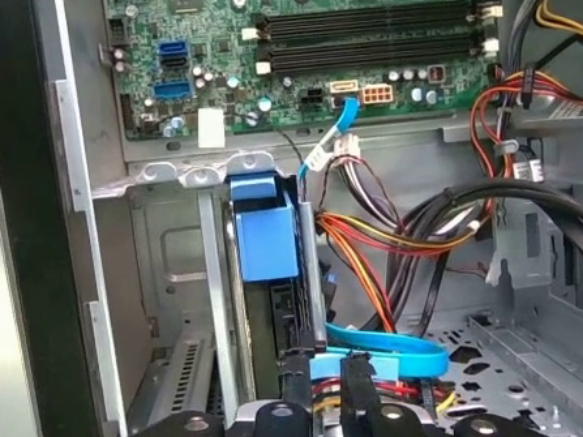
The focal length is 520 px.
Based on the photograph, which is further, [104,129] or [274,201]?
[104,129]

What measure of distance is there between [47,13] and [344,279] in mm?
257

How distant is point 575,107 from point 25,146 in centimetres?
30.2

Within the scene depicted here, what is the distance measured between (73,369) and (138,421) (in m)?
0.086

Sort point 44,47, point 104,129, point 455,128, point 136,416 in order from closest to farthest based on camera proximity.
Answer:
point 44,47 → point 136,416 → point 104,129 → point 455,128

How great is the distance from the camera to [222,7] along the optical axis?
1.059 ft

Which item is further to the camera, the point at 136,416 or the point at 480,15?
the point at 480,15

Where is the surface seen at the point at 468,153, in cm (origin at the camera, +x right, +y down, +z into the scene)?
(12.5, -4.6, 36.1)

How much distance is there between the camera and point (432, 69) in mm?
334

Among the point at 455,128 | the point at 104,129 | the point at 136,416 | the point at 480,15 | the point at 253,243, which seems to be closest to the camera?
the point at 253,243

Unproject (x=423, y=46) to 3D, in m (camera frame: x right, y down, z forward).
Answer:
(0.086, -0.112, 0.331)

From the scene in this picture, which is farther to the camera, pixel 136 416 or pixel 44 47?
pixel 136 416

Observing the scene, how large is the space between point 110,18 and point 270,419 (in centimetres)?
28.2

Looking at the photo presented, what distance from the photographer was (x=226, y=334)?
0.207 m

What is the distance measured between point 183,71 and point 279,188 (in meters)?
0.161

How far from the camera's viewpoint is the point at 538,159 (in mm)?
313

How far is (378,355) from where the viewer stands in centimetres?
19.4

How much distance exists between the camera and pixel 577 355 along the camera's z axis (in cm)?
30.3

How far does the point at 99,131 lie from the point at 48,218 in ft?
0.404

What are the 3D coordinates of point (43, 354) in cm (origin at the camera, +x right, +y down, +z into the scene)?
(-8.6, 4.7, 18.1)

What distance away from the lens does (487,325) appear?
37.3 centimetres

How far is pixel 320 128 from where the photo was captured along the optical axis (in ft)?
1.127

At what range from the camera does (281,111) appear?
33.3cm
